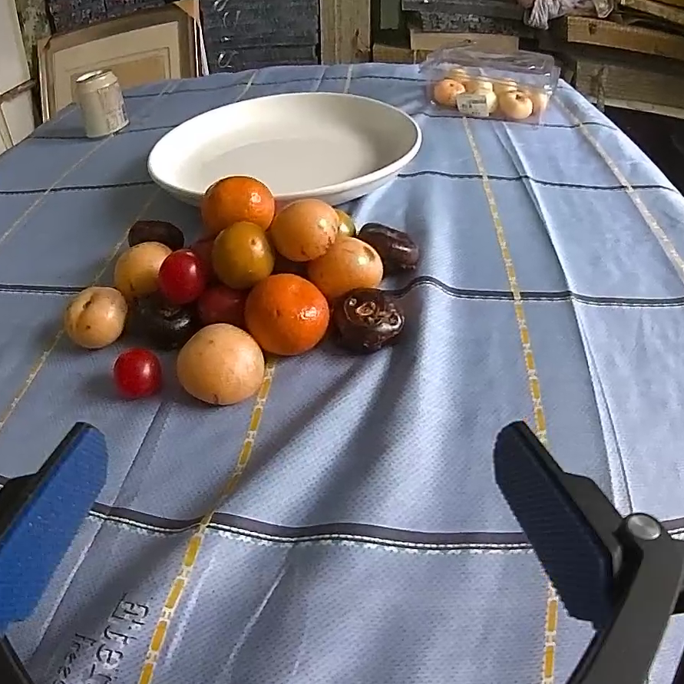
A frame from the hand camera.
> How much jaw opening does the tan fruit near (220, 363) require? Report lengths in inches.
I'd put it at 1.7 in.
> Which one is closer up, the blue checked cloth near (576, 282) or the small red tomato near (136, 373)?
The small red tomato is closest.
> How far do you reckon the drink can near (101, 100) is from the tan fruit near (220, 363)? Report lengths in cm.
49.2 cm or so.
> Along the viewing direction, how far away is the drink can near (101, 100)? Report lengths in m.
Depth: 0.557 m.
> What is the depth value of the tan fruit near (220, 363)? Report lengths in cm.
Approximately 23.5 cm.
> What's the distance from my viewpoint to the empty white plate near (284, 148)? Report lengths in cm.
About 46.7 cm.
